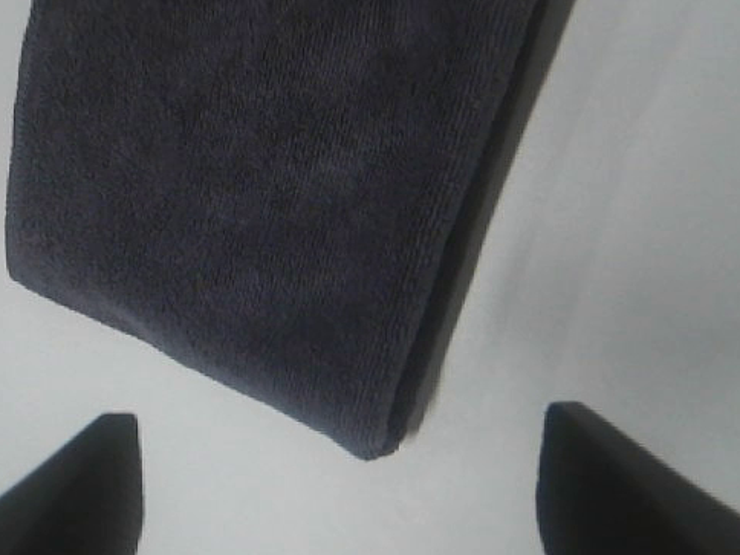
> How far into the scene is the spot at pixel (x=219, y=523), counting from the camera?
About 24.4 centimetres.
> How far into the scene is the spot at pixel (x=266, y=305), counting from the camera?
About 21.2 centimetres.
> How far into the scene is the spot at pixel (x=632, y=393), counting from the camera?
About 18.8 centimetres.
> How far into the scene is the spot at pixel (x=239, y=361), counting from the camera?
About 22.1 centimetres.
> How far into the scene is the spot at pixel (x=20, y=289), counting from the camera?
About 27.3 centimetres.
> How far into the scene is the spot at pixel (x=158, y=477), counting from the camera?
About 25.4 centimetres.
